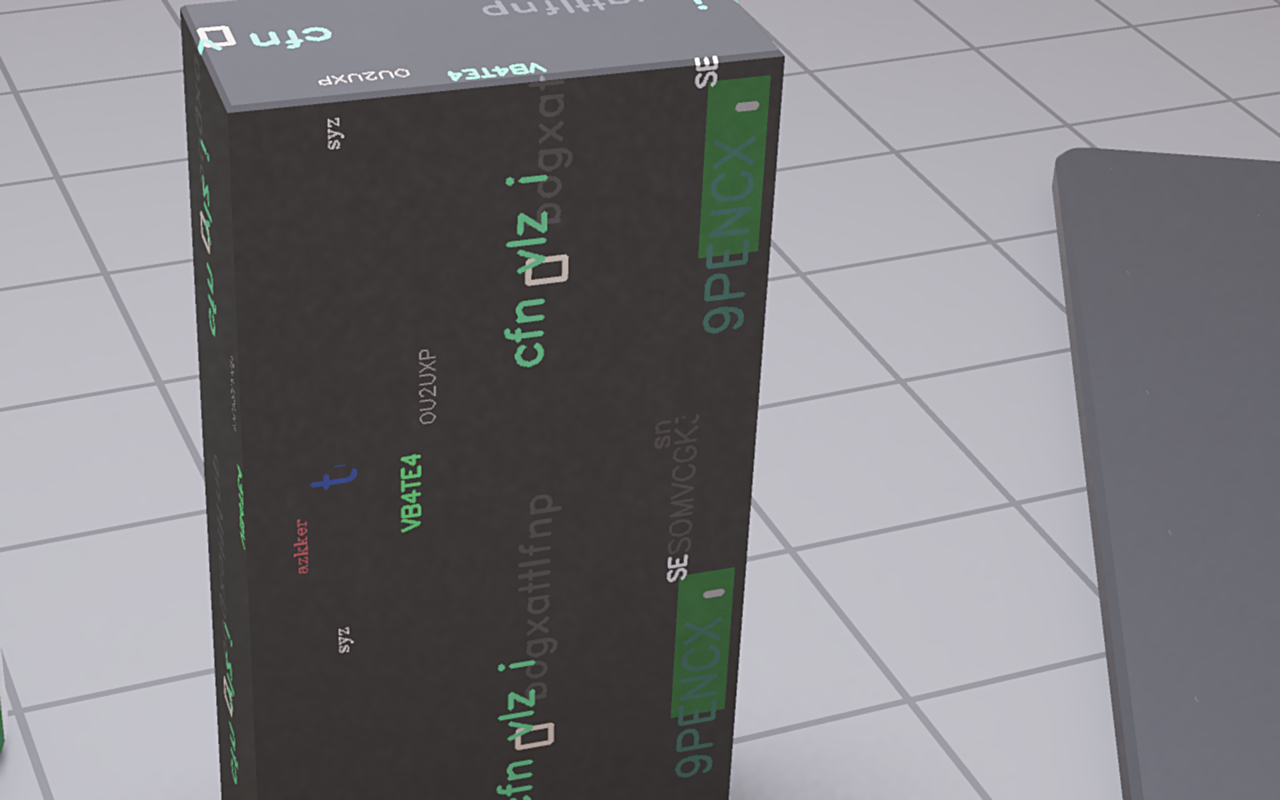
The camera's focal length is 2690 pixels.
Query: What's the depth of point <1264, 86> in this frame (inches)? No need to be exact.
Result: 33 inches.
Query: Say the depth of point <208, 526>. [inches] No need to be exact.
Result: 19 inches.
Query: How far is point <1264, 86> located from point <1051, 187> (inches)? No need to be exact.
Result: 4 inches.
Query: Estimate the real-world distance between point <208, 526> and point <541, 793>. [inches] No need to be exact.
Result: 3 inches.
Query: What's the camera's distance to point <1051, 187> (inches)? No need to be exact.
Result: 31 inches.
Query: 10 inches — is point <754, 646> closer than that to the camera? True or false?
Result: False.
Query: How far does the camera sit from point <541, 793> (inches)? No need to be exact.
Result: 20 inches.
